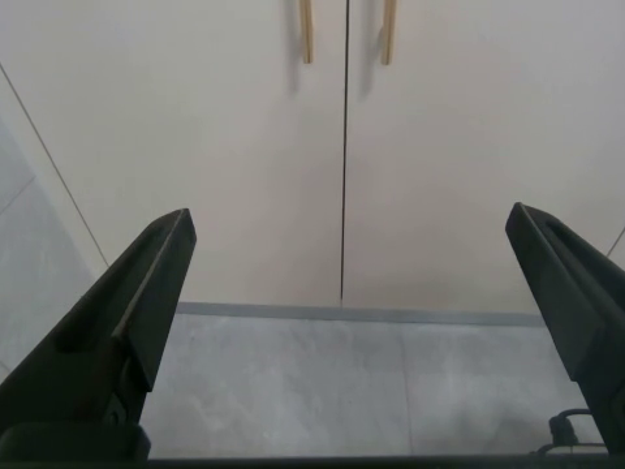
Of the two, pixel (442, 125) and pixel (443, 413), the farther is pixel (443, 413).
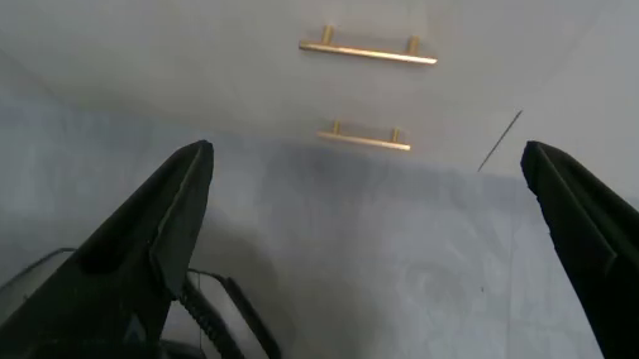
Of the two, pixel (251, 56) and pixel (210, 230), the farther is pixel (210, 230).
